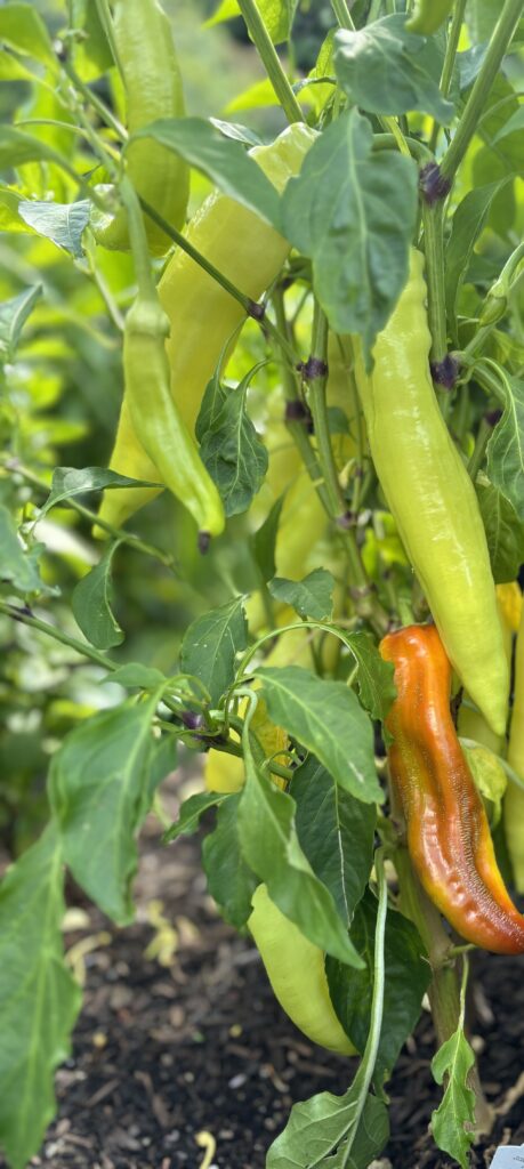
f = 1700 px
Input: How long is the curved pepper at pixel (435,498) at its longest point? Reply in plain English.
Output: That's around 0.159 meters.
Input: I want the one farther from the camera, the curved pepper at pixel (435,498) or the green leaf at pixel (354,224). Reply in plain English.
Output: The curved pepper is more distant.
